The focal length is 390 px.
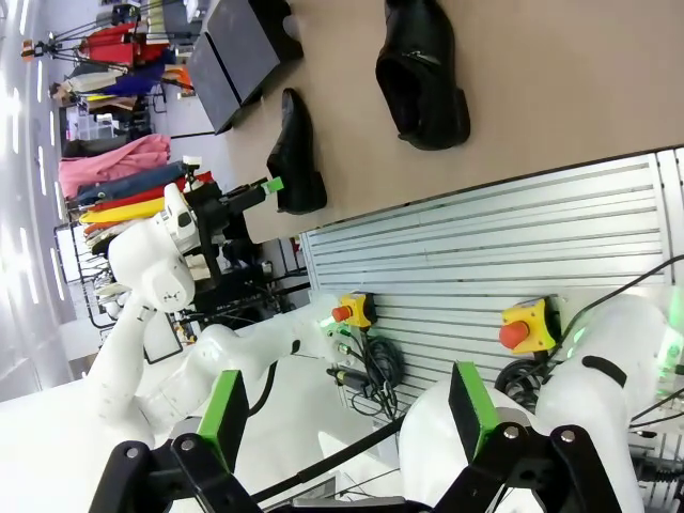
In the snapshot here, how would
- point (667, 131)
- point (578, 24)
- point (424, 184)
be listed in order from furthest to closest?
1. point (424, 184)
2. point (578, 24)
3. point (667, 131)

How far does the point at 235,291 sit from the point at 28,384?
2.695m

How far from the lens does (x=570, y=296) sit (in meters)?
0.549

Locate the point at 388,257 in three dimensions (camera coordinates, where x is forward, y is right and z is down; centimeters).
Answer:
(90.2, 10.5, -1.5)

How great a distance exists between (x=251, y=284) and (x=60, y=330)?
2.510 m

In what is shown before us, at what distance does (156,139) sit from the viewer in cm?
208.2

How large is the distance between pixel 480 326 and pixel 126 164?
2.158 metres

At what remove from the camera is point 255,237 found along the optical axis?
3.811 ft

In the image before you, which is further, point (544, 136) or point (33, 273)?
point (33, 273)

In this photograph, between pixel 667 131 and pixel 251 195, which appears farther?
pixel 251 195

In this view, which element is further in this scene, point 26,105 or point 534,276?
point 26,105

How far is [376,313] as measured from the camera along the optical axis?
994 mm

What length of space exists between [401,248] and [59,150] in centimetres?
484.1

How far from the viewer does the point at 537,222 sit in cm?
57.3

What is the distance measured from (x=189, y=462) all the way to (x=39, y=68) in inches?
225.47

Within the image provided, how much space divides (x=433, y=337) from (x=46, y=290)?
4.531 meters

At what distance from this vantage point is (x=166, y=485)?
3.49 inches

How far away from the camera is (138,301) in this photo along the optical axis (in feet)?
2.160

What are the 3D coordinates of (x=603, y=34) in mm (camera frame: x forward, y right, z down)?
(297, 279, -246)

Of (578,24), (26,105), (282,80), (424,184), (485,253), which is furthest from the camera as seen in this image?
(26,105)

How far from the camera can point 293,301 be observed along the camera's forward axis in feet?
10.936

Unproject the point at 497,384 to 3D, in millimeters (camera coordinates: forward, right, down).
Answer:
(688, 298, 233)

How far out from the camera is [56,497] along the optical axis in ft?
2.693
